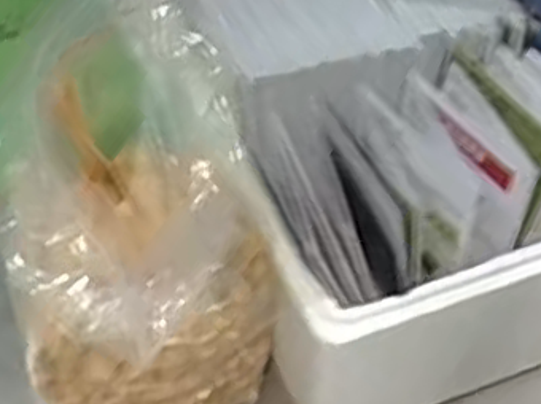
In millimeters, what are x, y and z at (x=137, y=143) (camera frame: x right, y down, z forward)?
(-82, -36, 625)

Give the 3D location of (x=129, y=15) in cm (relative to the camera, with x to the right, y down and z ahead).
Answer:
(-8.1, -10.8, 58.0)

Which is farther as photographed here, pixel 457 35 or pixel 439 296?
pixel 457 35

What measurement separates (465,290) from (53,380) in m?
0.243

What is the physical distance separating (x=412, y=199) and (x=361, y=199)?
30 millimetres

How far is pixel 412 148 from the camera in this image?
59.3 centimetres

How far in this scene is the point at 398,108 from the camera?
23.74 inches

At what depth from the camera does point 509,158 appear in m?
0.582

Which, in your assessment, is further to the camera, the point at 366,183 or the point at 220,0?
the point at 220,0

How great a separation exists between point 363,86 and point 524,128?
0.328ft

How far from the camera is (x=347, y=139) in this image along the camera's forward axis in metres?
0.586

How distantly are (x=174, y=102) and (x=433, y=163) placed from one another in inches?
6.22

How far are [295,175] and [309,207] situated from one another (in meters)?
0.021

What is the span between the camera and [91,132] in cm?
64.0

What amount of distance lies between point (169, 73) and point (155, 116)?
0.033 metres

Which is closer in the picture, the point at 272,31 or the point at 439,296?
the point at 439,296

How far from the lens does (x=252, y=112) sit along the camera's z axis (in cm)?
62.1

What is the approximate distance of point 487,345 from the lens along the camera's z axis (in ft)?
2.187

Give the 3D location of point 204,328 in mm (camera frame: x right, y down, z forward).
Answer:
(-37, 71, 579)

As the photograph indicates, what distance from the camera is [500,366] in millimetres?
666

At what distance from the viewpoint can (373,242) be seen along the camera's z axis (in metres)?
0.592
